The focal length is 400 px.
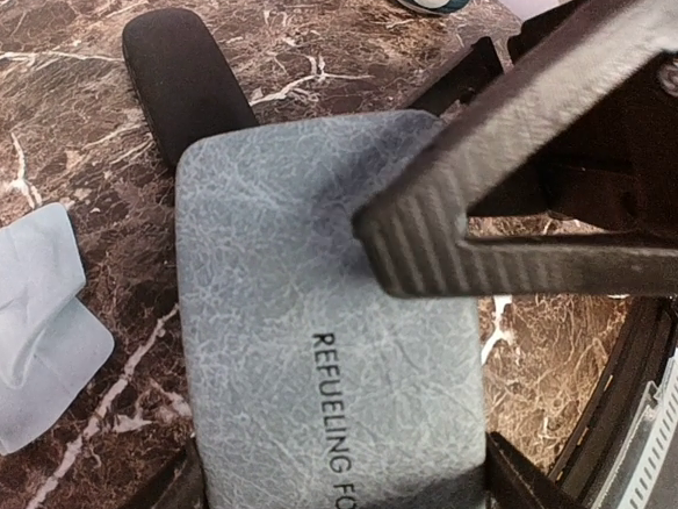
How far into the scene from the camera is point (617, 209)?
0.090m

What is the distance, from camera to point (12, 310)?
15.7cm

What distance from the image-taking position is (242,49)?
287 millimetres

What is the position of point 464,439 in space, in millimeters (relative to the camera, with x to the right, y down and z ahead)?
(27, 40, 78)

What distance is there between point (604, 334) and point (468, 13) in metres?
0.406

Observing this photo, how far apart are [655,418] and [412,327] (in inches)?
13.77

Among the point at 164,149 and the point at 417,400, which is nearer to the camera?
the point at 417,400

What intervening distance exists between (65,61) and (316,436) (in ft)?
1.066

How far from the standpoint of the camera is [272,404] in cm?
7.9

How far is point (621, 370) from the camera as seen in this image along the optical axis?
0.883 ft

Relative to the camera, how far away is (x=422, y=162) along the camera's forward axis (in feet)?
0.208

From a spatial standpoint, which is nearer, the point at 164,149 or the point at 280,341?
the point at 280,341

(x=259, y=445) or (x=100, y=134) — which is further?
(x=100, y=134)

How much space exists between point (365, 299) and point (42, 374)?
0.183 meters

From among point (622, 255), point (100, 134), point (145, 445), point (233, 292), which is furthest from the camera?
point (100, 134)

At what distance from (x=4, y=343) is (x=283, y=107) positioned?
0.771 feet

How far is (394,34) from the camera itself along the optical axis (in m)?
0.353

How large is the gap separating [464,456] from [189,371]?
64 millimetres

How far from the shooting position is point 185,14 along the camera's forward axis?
9.52 inches

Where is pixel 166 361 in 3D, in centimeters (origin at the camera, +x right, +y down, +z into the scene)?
(-8.8, 5.5, 18.7)

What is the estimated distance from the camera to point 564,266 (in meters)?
0.065

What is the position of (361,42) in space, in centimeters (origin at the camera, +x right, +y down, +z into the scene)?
(2.1, -19.5, 33.2)

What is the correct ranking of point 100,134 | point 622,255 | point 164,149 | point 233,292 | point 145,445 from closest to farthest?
1. point 622,255
2. point 233,292
3. point 145,445
4. point 164,149
5. point 100,134
